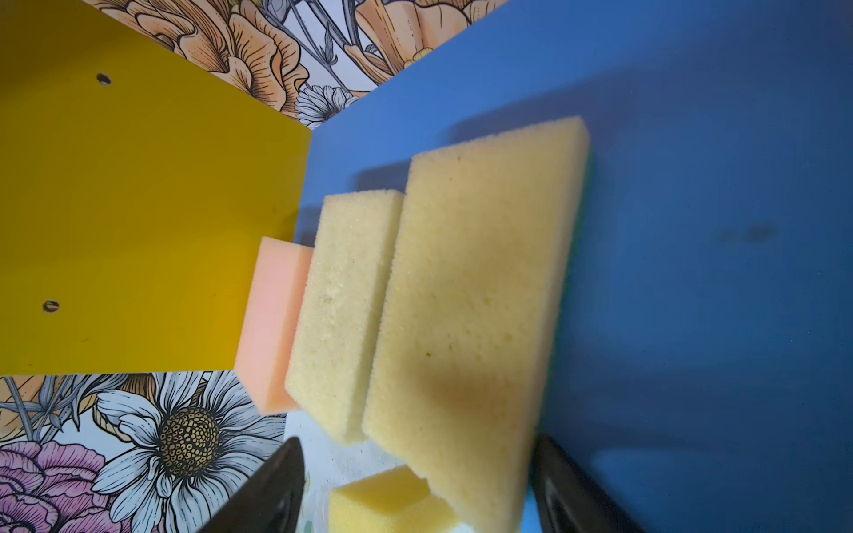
gripper-frame offset to the yellow sponge at (493, 191)?
A. left by 26 millimeters, up by 68 millimeters, forward by 39 millimeters B. right by 26 millimeters, up by 68 millimeters, forward by 39 millimeters C. right by 26 millimeters, down by 68 millimeters, forward by 39 millimeters D. left by 26 millimeters, down by 68 millimeters, forward by 39 millimeters
Answer:
B
Straight-line distance, gripper fingertips to the peach-pink sponge at (282, 265)?
A. 148 millimeters B. 306 millimeters
Answer:
A
